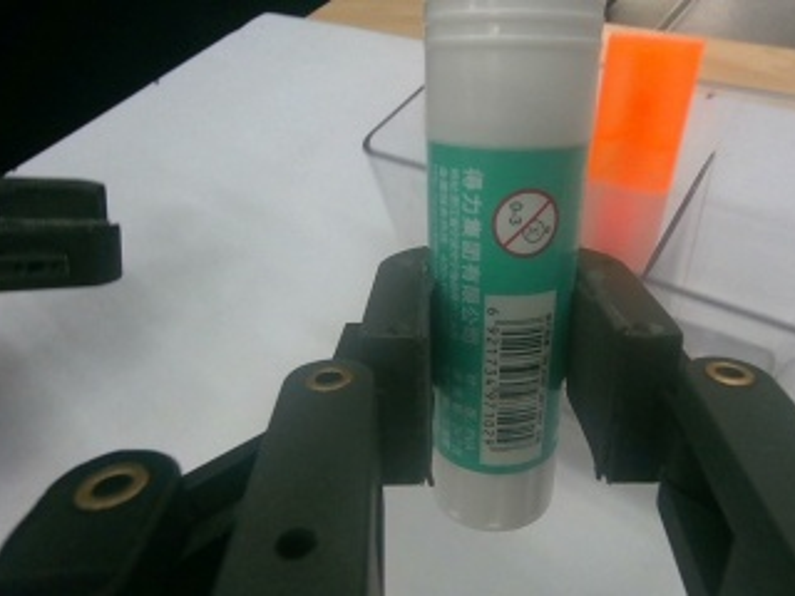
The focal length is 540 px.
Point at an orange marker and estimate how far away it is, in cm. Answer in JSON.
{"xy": [652, 65], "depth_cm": 14.1}
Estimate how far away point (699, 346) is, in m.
0.124
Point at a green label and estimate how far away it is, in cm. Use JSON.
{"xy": [505, 192], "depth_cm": 8.3}
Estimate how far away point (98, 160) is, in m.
0.378
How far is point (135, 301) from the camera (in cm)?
27.8
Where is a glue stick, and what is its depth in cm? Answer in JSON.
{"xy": [513, 48], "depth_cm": 7.6}
